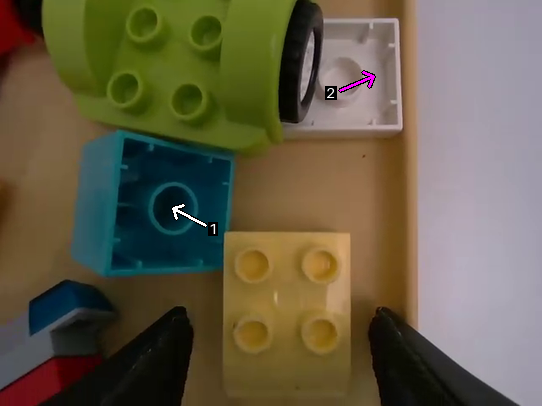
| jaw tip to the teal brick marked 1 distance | 4.5 centimetres |
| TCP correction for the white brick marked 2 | right: 2.7 centimetres and up: 6.5 centimetres |
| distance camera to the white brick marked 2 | 9.5 centimetres |
